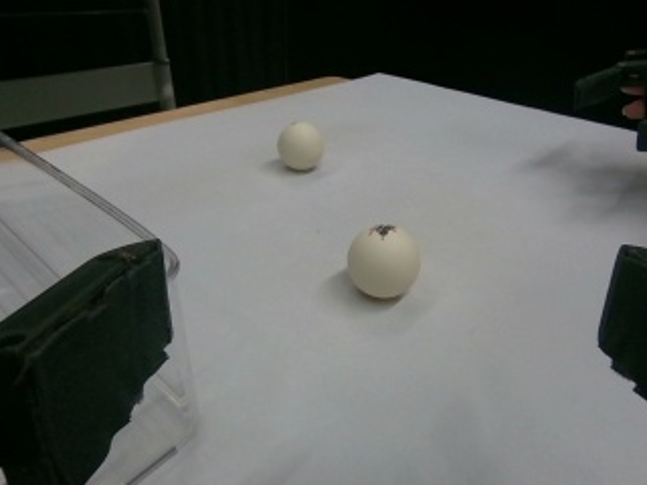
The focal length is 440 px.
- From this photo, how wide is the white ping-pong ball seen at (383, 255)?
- Around 1.5 inches across.
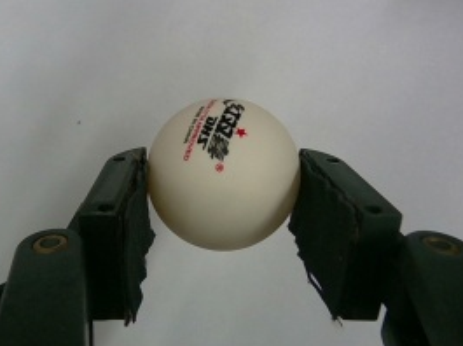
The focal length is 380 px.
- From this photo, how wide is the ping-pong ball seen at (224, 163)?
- Around 1.5 inches across.
